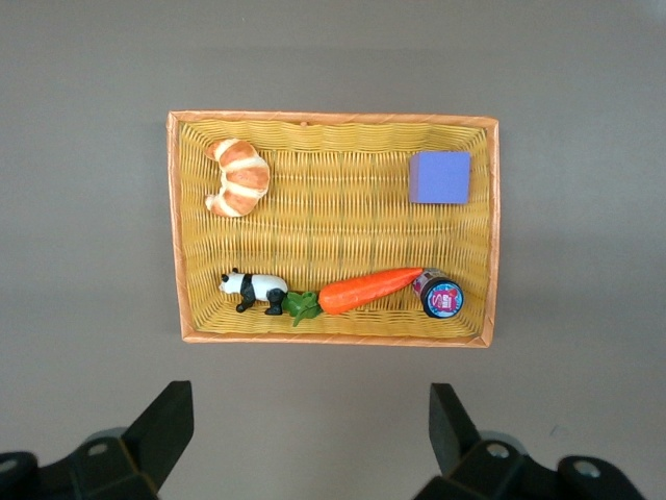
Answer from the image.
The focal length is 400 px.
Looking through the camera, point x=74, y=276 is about 55.8 centimeters away.
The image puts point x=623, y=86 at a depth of 53.2 centimeters.
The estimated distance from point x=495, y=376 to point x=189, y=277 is 44.7 centimeters.
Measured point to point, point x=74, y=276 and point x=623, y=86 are 79.0 centimeters apart.
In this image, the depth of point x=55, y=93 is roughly 52.7 centimeters.
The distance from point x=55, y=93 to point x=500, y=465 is 65.0 centimeters.
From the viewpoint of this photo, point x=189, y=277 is 50.7 centimeters away.
